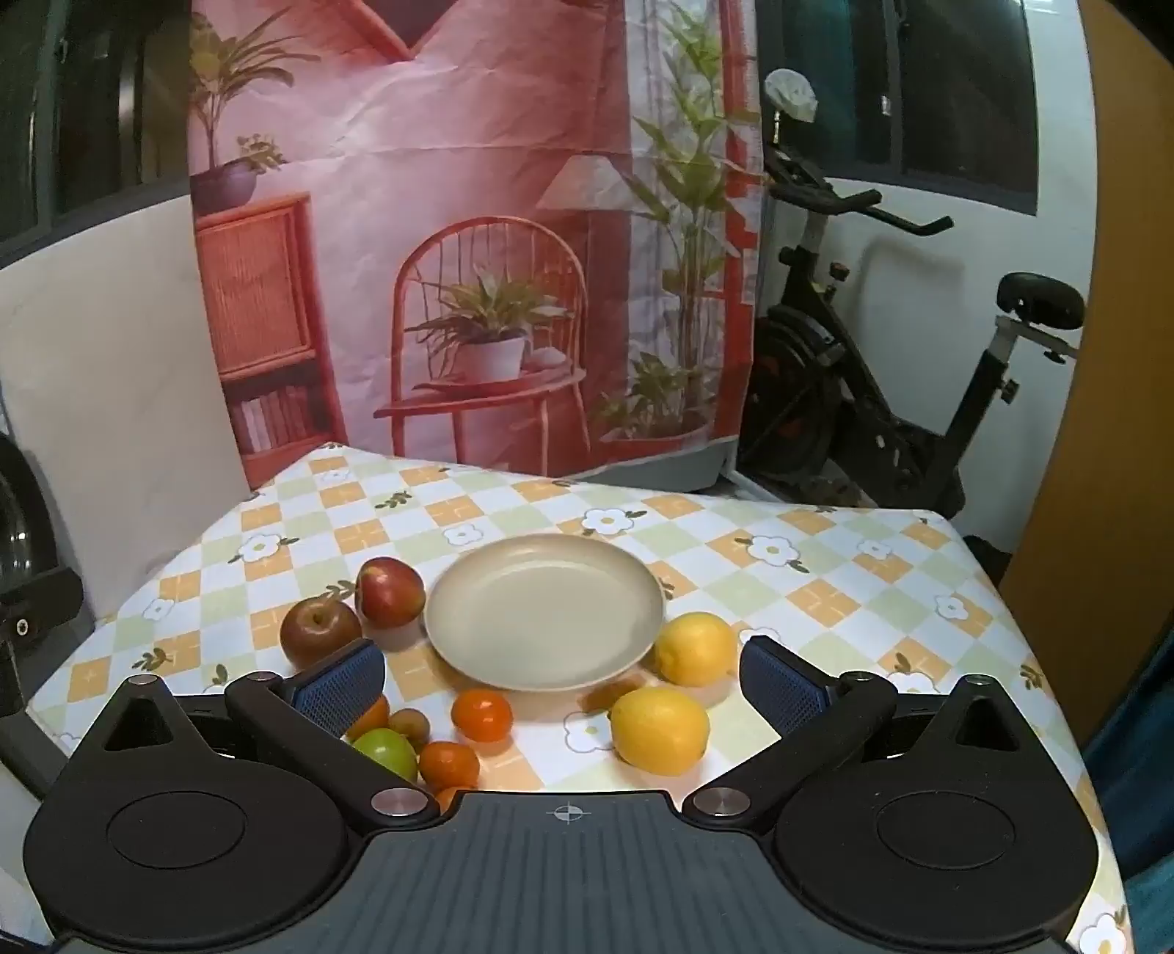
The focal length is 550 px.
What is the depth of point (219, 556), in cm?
54.4
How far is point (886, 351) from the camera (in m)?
1.34
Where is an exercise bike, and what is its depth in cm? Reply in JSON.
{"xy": [817, 405], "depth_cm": 132.4}
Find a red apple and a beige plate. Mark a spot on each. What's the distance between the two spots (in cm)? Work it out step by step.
Red apple: at (389, 591), depth: about 42.6 cm
Beige plate: at (540, 610), depth: about 47.1 cm
Offset in the image plane: about 12.3 cm
Depth offset = 47.1 - 42.6 = 4.5 cm
Distance = sqrt(offset in the image plane^2 + depth offset^2) = sqrt(12.3^2 + 4.5^2) = 13.1 cm
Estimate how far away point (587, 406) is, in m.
1.24
